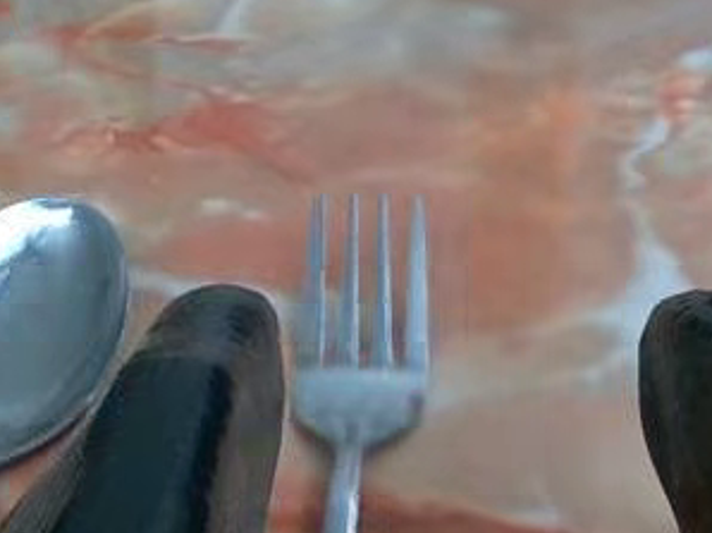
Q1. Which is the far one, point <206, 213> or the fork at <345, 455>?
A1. point <206, 213>

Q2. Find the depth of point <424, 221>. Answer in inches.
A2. 7.8

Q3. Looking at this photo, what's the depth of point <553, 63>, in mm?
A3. 256

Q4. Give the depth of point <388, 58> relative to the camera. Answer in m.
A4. 0.264

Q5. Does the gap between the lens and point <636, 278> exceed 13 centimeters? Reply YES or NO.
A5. YES

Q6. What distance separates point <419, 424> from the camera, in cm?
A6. 15.2

